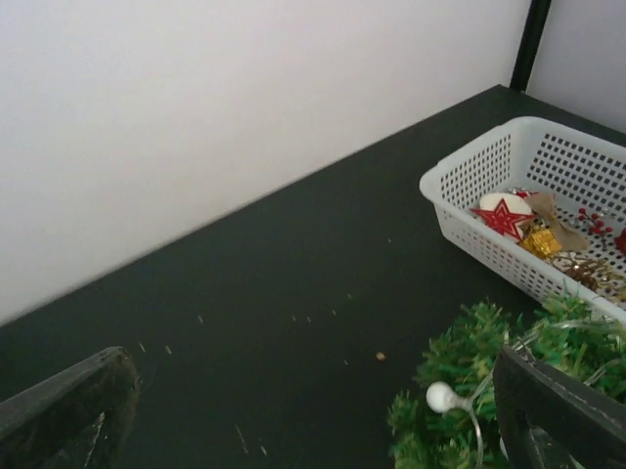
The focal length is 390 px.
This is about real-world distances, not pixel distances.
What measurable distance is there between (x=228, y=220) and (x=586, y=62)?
0.787 metres

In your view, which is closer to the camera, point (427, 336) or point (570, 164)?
point (427, 336)

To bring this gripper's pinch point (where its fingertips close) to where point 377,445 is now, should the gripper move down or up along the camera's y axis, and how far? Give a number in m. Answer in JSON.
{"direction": "down", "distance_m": 0.192}

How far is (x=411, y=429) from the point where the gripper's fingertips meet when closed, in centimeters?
20.7

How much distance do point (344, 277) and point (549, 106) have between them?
0.616 metres

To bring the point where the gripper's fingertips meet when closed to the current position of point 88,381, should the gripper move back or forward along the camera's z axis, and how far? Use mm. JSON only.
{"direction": "back", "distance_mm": 21}

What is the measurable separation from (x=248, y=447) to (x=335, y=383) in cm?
12.1

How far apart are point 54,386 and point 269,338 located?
46.2 centimetres

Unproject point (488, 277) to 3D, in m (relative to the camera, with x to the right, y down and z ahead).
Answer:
(0.243, 0.057, 0.536)

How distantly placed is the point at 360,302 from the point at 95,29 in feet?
1.537

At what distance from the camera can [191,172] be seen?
0.609 metres

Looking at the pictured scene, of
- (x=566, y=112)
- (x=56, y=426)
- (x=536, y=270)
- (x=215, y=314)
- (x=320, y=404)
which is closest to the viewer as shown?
(x=56, y=426)

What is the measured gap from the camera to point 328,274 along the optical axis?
0.581 m

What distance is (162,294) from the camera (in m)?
0.599

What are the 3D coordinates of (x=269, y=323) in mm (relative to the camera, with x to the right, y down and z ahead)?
(-63, 120, 536)

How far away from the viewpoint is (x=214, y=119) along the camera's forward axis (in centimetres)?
57.9

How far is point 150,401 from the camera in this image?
1.585 ft

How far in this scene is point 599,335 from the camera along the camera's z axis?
0.671ft

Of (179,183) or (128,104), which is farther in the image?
(179,183)

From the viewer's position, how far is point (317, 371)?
1.572 feet

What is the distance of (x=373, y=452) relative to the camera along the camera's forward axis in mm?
408

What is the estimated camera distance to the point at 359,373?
0.469 meters

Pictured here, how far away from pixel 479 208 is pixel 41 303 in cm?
71.6

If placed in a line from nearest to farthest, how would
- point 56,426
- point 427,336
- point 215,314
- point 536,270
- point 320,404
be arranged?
point 56,426, point 536,270, point 320,404, point 427,336, point 215,314

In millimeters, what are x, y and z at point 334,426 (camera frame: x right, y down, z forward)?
(22, 214, 432)

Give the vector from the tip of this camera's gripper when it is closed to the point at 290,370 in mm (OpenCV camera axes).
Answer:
(-32, 135, 389)

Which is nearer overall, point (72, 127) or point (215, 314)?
point (72, 127)
